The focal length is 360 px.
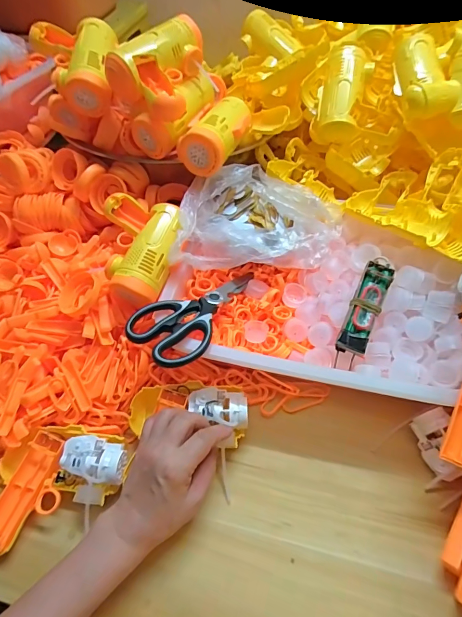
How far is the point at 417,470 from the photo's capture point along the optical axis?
0.393m

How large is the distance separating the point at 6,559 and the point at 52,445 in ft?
0.378

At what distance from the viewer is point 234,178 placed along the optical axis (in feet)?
1.572

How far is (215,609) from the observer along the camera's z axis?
33.4cm

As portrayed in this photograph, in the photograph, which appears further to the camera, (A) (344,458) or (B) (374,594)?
(A) (344,458)

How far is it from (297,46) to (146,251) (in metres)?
0.462

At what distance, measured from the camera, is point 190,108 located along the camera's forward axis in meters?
0.500

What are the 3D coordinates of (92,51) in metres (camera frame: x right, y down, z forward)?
(-0.183, -0.338, 0.476)

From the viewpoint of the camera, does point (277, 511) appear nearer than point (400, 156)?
Yes

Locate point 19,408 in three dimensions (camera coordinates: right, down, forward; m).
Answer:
(-0.237, 0.111, 0.404)

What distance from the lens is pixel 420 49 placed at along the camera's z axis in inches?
19.36

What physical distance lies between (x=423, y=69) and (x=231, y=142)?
10.91 inches

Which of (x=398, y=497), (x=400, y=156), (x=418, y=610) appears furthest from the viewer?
(x=400, y=156)

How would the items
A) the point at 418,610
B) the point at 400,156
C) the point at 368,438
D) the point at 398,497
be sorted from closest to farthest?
1. the point at 418,610
2. the point at 398,497
3. the point at 368,438
4. the point at 400,156

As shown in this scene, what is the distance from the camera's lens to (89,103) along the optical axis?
0.497m

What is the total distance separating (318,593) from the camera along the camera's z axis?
0.337 meters

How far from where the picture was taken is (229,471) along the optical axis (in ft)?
1.318

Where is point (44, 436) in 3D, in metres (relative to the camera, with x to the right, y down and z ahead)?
(-0.207, 0.142, 0.399)

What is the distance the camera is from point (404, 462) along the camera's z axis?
1.307 ft

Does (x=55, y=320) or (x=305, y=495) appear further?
(x=55, y=320)

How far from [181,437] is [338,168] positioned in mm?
436

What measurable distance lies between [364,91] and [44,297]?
1.811 feet

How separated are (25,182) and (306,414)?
0.501 metres
